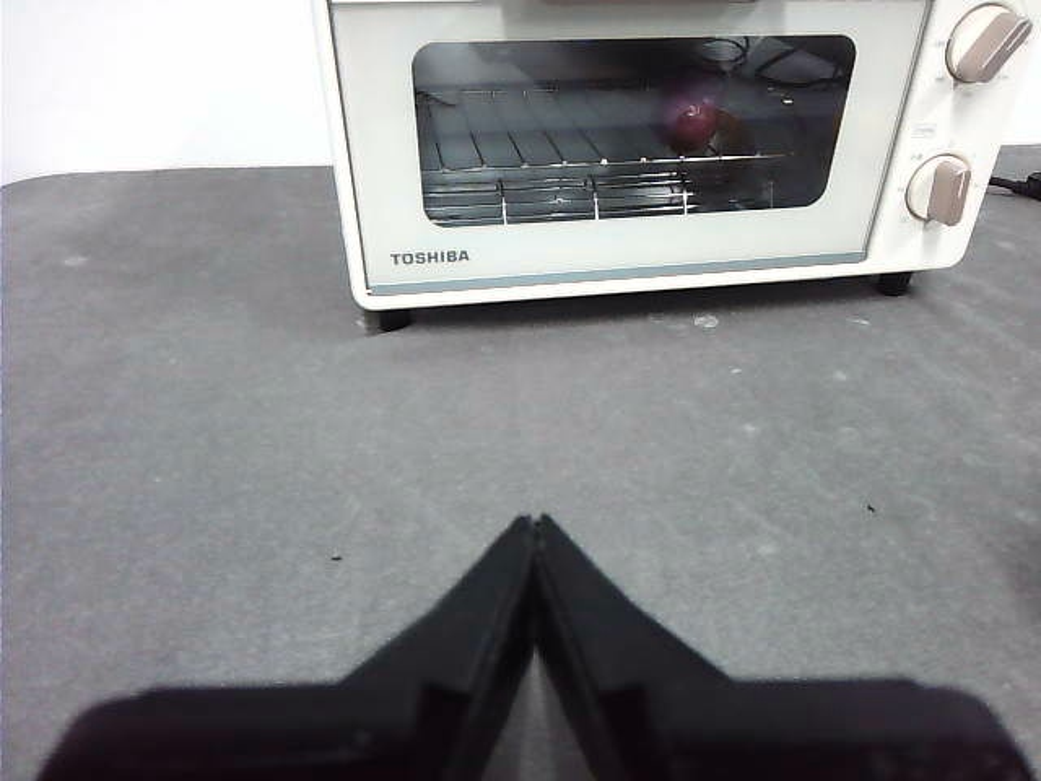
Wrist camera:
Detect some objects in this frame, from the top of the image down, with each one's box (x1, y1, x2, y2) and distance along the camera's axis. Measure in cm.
1. white toaster oven: [314, 0, 1041, 325], 33.9 cm
2. dark red ball: [669, 103, 719, 155], 38.1 cm

